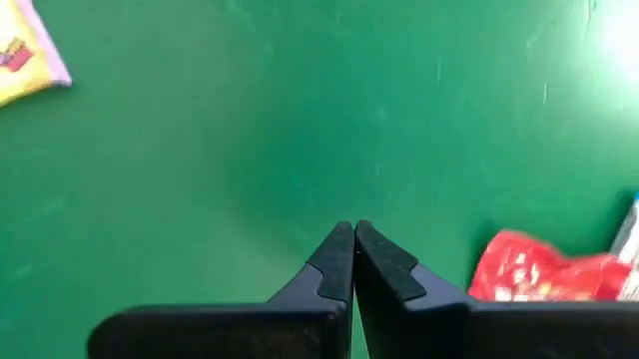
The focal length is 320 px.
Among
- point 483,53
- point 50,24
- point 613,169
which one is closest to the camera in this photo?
point 50,24

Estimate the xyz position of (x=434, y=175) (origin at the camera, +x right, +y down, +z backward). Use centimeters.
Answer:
(5.7, -0.3, -17.1)

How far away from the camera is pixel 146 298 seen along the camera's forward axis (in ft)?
0.51

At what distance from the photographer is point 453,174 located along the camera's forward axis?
173 millimetres

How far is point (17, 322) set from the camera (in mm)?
146

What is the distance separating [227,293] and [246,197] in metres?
0.05

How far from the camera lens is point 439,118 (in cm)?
16.8

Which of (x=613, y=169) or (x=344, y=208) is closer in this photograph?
(x=344, y=208)

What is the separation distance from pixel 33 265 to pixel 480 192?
22.1 cm

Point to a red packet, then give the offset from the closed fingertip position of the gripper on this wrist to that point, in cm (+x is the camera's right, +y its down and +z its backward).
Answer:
(543, 271), offset (10.8, 3.1, -6.6)

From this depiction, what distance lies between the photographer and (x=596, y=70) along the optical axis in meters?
0.18

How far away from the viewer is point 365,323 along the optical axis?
0.09m

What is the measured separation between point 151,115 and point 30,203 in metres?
0.07

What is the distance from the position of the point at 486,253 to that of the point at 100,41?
0.698 feet

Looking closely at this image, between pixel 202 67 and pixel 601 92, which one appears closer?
pixel 202 67

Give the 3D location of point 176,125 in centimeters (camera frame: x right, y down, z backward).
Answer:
(-6.8, -2.5, -14.8)

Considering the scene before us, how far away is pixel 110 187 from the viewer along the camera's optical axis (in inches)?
5.77

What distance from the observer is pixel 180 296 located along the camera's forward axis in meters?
0.16
